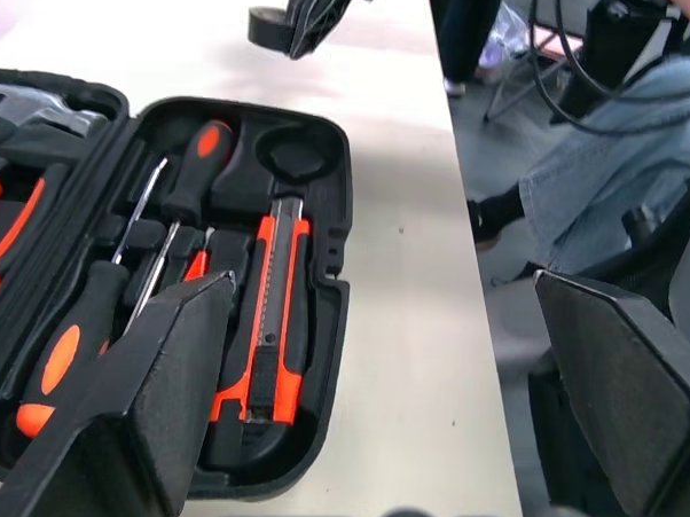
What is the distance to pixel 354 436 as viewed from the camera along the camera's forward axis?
211 millimetres

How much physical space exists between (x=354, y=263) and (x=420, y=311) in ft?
0.158

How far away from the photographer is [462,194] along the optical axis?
1.079 feet

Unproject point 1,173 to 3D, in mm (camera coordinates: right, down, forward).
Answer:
(-191, -47, 252)

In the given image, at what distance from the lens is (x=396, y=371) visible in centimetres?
23.4

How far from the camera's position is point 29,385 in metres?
0.183

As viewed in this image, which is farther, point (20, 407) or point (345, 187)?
point (345, 187)

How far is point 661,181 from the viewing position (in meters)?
0.766

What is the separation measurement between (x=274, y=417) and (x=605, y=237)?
81.5cm

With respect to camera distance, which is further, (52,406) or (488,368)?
(488,368)

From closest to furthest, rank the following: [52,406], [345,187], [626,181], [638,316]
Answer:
1. [638,316]
2. [52,406]
3. [345,187]
4. [626,181]

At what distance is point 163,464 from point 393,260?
0.224m

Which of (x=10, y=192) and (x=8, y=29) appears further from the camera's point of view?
(x=8, y=29)

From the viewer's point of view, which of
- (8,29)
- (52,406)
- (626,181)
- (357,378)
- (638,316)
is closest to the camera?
(638,316)

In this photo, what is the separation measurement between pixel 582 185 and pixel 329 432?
0.858 m

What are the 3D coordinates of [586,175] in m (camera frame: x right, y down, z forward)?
(0.473, -0.162, 0.884)

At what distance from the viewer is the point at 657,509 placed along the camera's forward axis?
6.5 cm

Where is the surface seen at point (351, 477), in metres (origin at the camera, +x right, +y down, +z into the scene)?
(0.003, 0.097, 0.199)

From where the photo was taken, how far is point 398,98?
1.307 ft

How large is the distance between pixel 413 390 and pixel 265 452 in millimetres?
80

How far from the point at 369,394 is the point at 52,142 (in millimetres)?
233

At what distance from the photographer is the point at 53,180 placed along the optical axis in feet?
0.816

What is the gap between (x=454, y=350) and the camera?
0.247 metres
